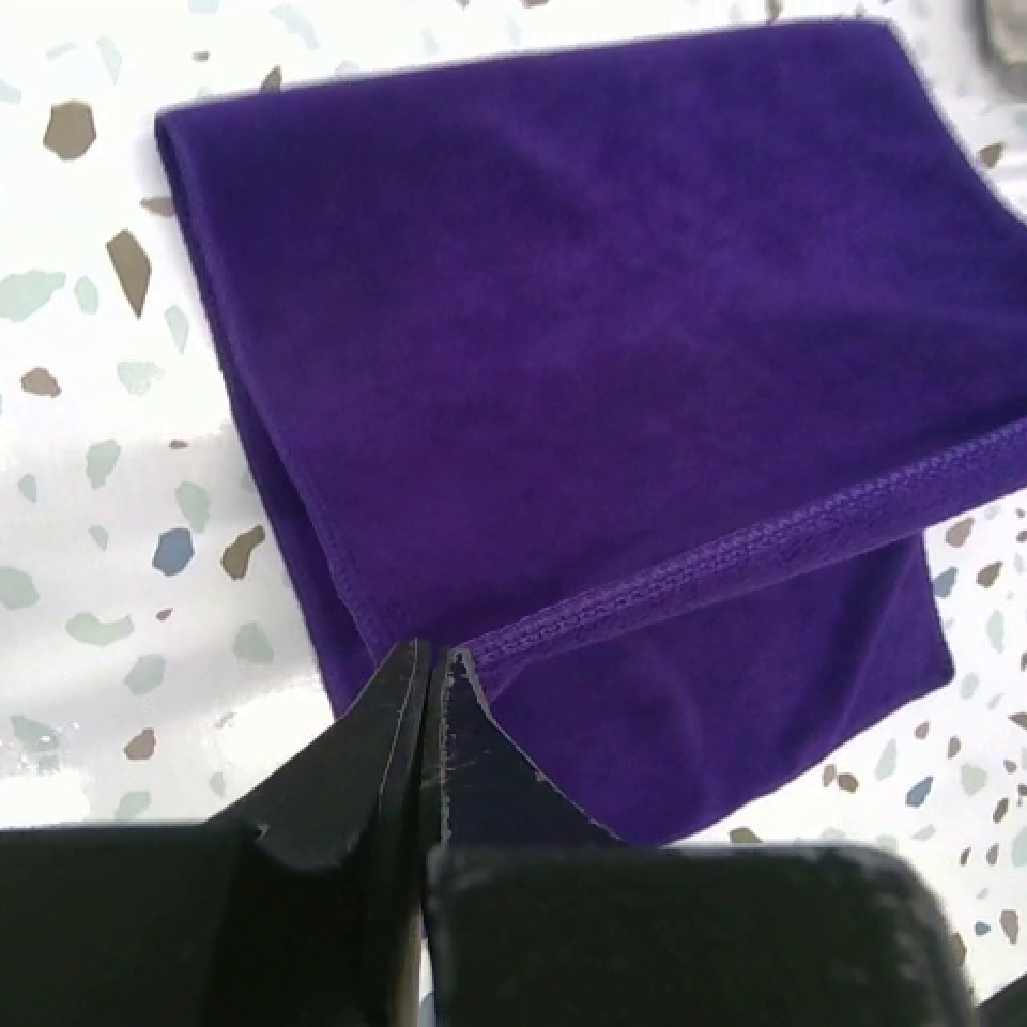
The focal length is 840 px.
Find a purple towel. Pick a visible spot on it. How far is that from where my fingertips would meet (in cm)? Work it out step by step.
Where the fingertips would meet: at (429, 658), depth ≈ 14.8 cm
Purple towel: at (621, 347), depth ≈ 29.1 cm
Ahead = object depth - fingertip depth = 29.1 - 14.8 = 14.3 cm
Right of the fingertips ≈ 5.9 cm
Down from the fingertips ≈ -8.5 cm
Distance = sqrt(ahead^2 + right^2 + down^2) = sqrt(14.3^2 + 5.9^2 + (-8.5)^2) = 17.7 cm
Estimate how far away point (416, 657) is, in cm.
13.2
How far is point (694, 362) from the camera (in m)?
0.288
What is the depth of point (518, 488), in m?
0.271
